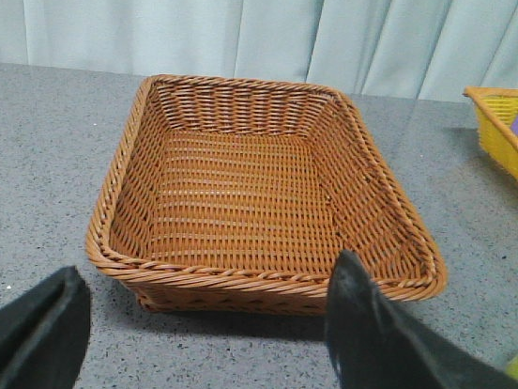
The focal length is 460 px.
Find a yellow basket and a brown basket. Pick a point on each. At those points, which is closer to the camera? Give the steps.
Yellow basket: at (495, 107), depth ≈ 60.3 cm
Brown basket: at (241, 182), depth ≈ 48.4 cm
Depths: 48.4 < 60.3
Closer: brown basket
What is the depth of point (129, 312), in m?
0.340
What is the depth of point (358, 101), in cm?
74.0
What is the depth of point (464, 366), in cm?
7.3
